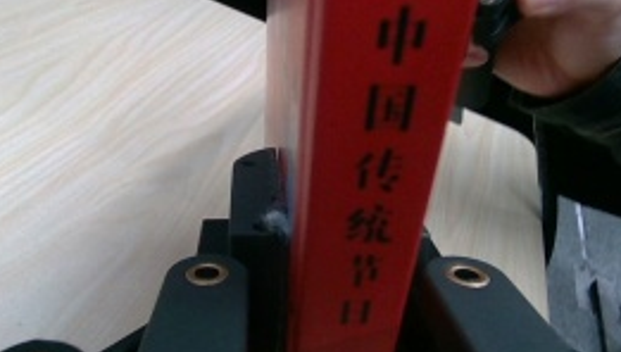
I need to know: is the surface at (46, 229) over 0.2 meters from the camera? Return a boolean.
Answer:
true
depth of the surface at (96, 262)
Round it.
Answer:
Its depth is about 0.25 meters.
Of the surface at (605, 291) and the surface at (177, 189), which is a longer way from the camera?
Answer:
The surface at (605, 291) is further.
